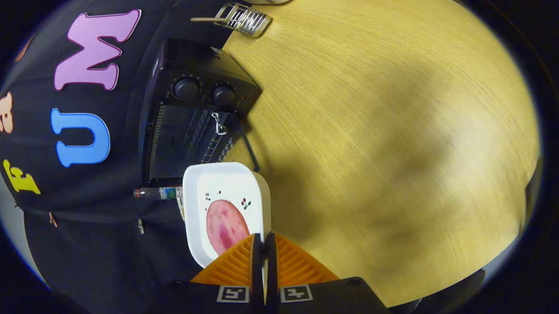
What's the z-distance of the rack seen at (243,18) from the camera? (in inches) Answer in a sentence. It's about 11.7 inches away.
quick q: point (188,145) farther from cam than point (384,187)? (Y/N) Y
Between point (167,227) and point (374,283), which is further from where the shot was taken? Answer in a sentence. The farther one is point (167,227).
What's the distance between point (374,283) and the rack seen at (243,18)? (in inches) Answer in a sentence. It's about 24.2 inches.
